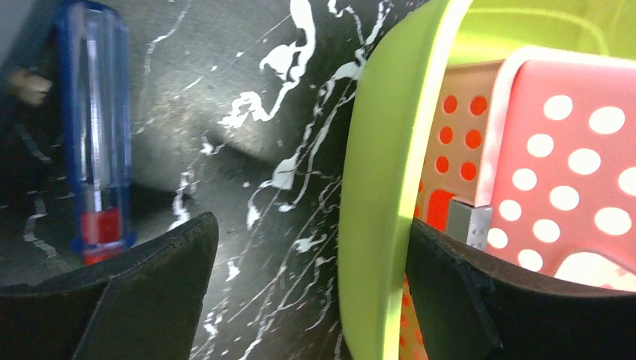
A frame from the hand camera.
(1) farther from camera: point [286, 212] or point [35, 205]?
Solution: Point [286, 212] is further away.
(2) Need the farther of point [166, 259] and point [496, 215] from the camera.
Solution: I'd go with point [496, 215].
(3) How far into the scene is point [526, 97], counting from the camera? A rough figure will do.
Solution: Depth: 138 mm.
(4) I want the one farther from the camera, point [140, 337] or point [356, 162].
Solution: Point [356, 162], by depth.
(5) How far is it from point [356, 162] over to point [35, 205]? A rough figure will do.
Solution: The distance is about 140 mm.
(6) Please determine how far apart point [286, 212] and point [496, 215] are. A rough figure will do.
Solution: ~109 mm
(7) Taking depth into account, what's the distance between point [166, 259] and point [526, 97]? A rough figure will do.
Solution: It's about 155 mm.
